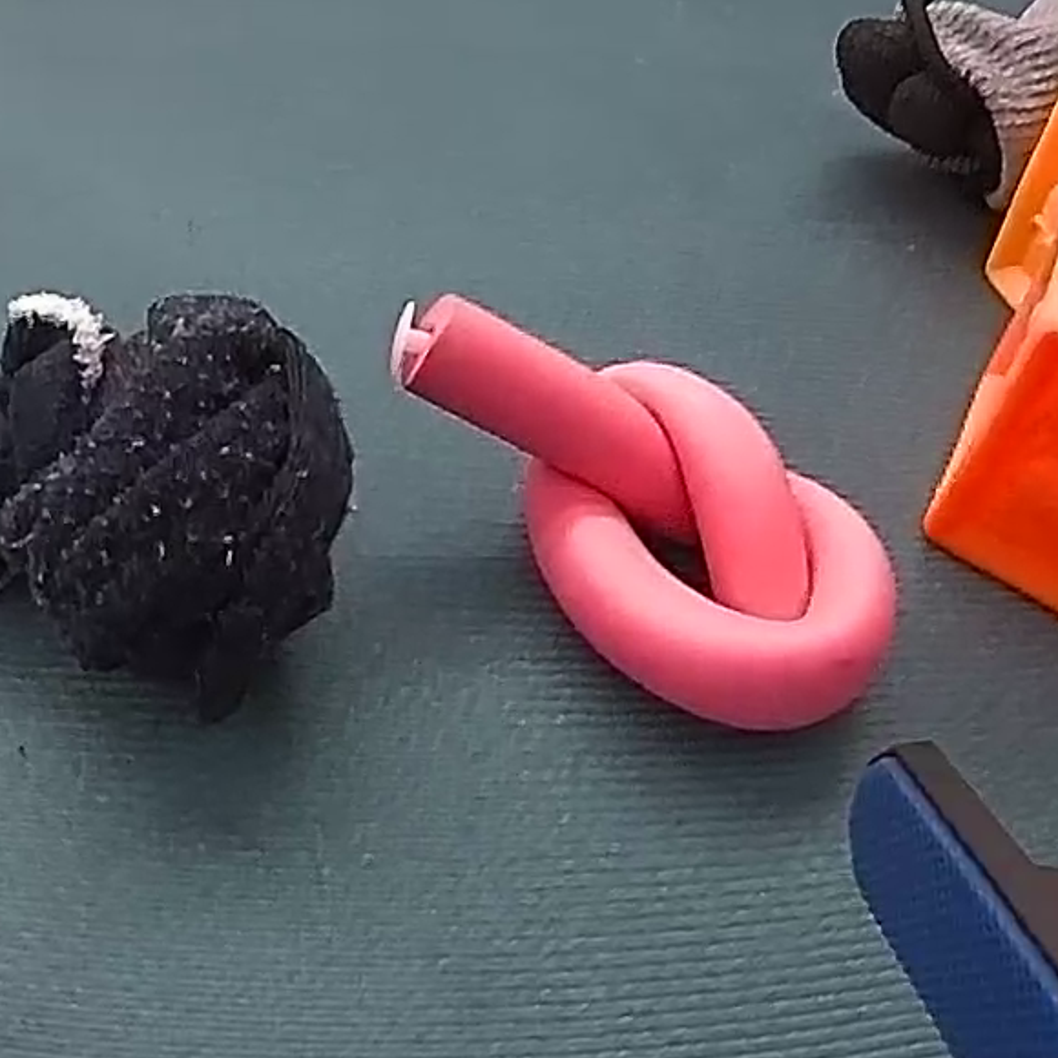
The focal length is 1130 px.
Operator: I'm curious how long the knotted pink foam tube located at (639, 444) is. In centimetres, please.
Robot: 8.0 cm
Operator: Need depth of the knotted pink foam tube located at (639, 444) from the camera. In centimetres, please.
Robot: 16.0 cm
